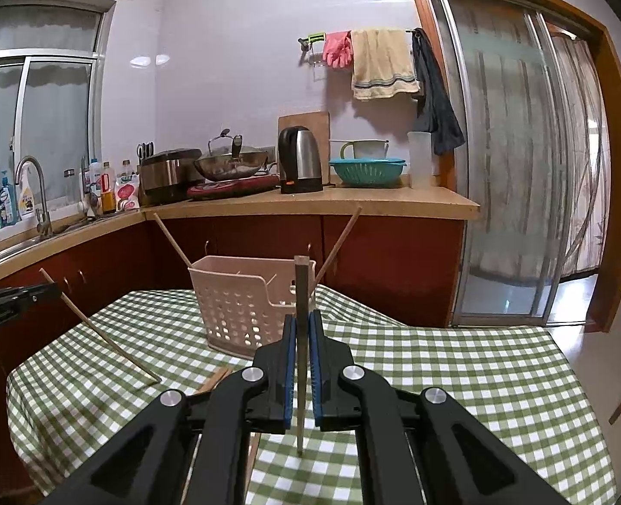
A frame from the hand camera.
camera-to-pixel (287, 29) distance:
100 cm
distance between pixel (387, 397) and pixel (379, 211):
59 cm
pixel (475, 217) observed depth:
54 cm
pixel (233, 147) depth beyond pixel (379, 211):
15 cm
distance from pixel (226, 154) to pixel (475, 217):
83 cm
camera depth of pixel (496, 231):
120 cm
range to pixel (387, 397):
6 cm
